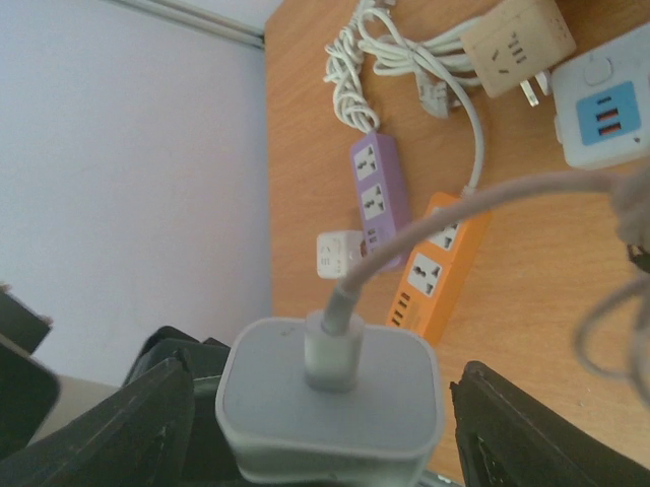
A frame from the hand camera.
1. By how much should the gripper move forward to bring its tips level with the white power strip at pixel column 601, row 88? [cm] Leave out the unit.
21.8
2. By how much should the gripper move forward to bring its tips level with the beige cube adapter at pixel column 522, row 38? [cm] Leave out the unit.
24.9
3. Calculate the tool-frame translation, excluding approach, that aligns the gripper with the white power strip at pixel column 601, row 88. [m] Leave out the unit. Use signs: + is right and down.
+0.188, -0.048
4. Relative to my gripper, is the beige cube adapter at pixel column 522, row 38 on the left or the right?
right
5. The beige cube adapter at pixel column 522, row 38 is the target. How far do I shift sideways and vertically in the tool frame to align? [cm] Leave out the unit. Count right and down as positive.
+14.1, -8.0
